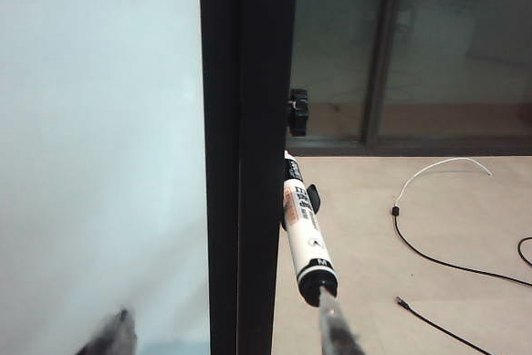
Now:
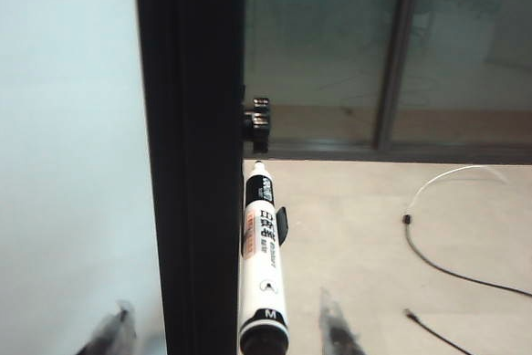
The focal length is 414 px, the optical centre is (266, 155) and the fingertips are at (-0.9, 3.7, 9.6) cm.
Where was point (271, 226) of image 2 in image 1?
[306, 199]
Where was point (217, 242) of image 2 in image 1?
[263, 213]
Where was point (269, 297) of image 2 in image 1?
[318, 251]
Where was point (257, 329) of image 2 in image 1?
[314, 273]
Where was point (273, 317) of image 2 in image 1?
[324, 264]
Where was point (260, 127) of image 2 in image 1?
[300, 113]
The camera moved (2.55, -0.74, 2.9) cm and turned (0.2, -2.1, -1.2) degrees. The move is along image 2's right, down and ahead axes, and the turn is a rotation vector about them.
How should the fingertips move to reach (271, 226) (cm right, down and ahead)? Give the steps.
In image 1: (306, 199)
Lens distortion: small
Without the rotation = (306, 199) rotated by (-0.2, 2.1, 1.2) degrees = (320, 202)
Parallax in x = 320 − 271 = 49 px
Pixels from centre = 320 − 266 = 54 px
Depth = (focal length × move right − pixels from centre × move ahead) / parallax = (414 × 2.55 − 54 × 2.9) / 49 = (1055.7 − 156.6) / 49 = 899.1 / 49 = 18.3 cm
Right of the camera = (x − centre x) × depth / focal length = (271 − 266) × 18.3 / 414 = 0.2 cm
Down from the camera = (y − centre y) × depth / focal length = (226 − 155) × 18.3 / 414 = 3.1 cm
From the fingertips = (right, down, depth) − fingertips = (0.2, 3.1, 18.3) − (-0.9, 3.7, 9.6) = (1.1, -0.6, 8.7) cm
Between the fingers? no
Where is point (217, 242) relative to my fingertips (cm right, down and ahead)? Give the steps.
In image 1: (263, 213)
Lens distortion: small
Without the rotation = (263, 213) rotated by (-0.2, 2.1, 1.2) degrees = (277, 215)
Parallax in x = 277 − 217 = 60 px
Pixels from centre = 277 − 266 = 11 px
Depth = (focal length × move right − pixels from centre × move ahead) / parallax = (414 × 2.55 − 11 × 2.9) / 60 = (1055.7 − 31.9) / 60 = 1023.8 / 60 = 17.1 cm
Right of the camera = (x − centre x) × depth / focal length = (217 − 266) × 17.1 / 414 = -2.0 cm
Down from the camera = (y − centre y) × depth / focal length = (242 − 155) × 17.1 / 414 = 3.6 cm
From the fingertips = (right, down, depth) − fingertips = (-2.0, 3.6, 17.1) − (-0.9, 3.7, 9.6) = (-1.1, -0.1, 7.5) cm
Between the fingers? no
